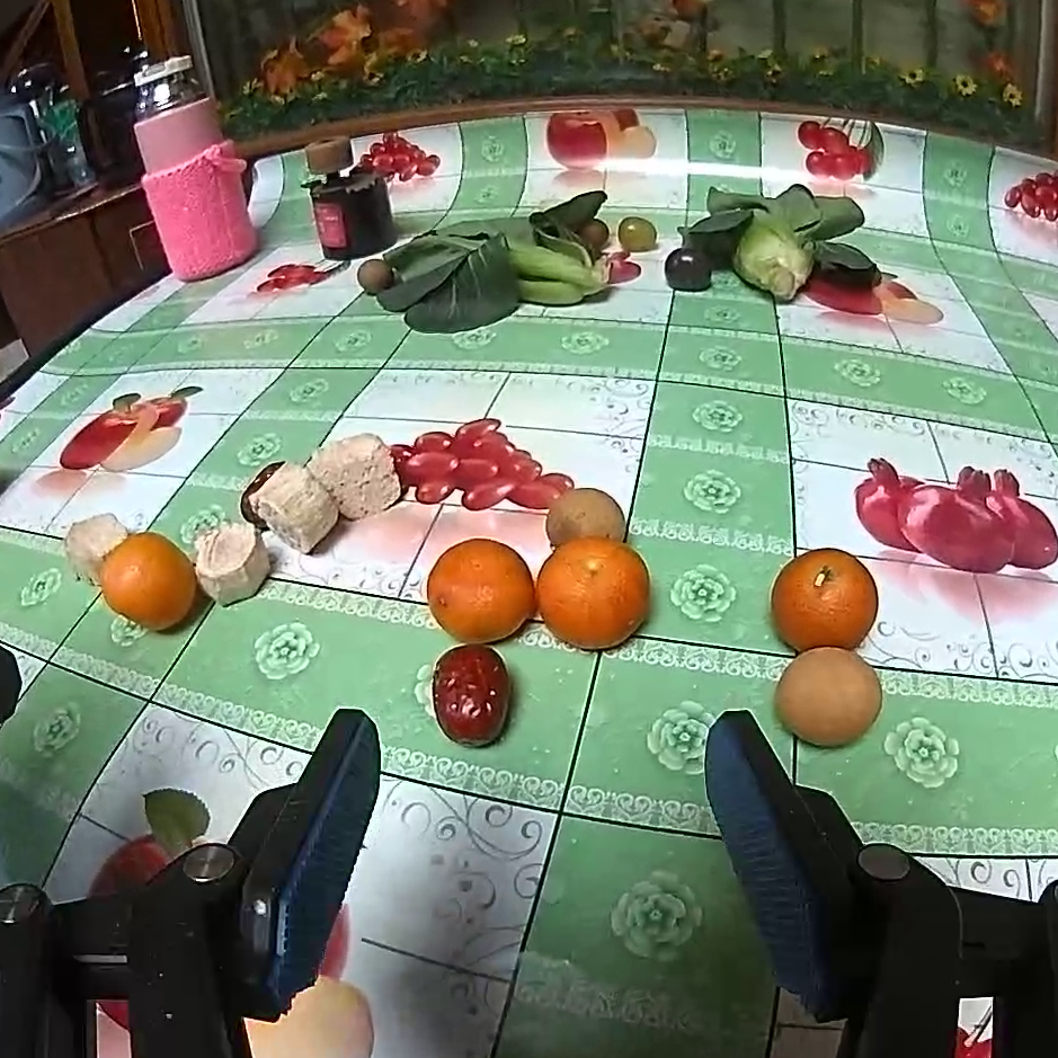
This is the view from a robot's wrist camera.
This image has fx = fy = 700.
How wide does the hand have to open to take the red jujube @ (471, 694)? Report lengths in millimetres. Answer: Measured across, the red jujube @ (471, 694) comes to 22 mm.
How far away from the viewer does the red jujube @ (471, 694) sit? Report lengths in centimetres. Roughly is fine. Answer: The camera is separated from the red jujube @ (471, 694) by 18 cm.
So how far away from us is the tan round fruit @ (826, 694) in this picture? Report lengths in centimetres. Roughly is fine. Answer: Relative to the camera, the tan round fruit @ (826, 694) sits at a depth of 16 cm.
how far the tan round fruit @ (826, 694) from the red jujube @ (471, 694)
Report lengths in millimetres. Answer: The tan round fruit @ (826, 694) and the red jujube @ (471, 694) sit about 91 mm from each other.
